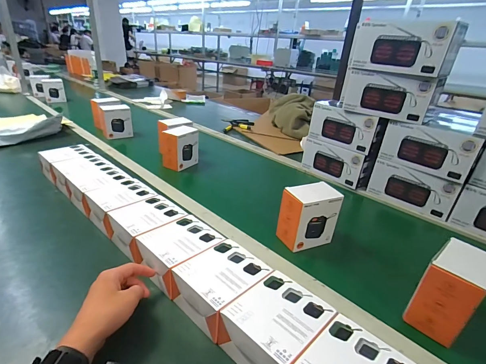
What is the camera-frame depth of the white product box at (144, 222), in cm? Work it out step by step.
Edge pixels: (165, 197), (117, 246)
True span parallel to the image plane ~ 12.8 cm
Apparent span = sqrt((165 - 117)**2 + (246 - 197)**2) = 69 px
Focal length ~ 290 px
Distance = focal length * true span / apparent span = 290 * 12.8 / 69 = 53.8 cm
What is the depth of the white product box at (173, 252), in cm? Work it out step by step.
Edge pixels: (201, 221), (151, 280)
True span parallel to the image plane ~ 12.9 cm
Apparent span = sqrt((201 - 151)**2 + (280 - 221)**2) = 77 px
Distance = focal length * true span / apparent span = 290 * 12.9 / 77 = 48.6 cm
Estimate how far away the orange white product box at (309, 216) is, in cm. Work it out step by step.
Edge pixels: (308, 183), (308, 249)
True span parallel to the image plane ~ 13.1 cm
Apparent span = 249 - 183 = 66 px
Distance = focal length * true span / apparent span = 290 * 13.1 / 66 = 57.6 cm
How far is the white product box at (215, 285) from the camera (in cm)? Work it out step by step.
Edge pixels: (242, 247), (188, 317)
True span parallel to the image plane ~ 12.9 cm
Apparent span = sqrt((242 - 188)**2 + (317 - 247)**2) = 88 px
Distance = focal length * true span / apparent span = 290 * 12.9 / 88 = 42.5 cm
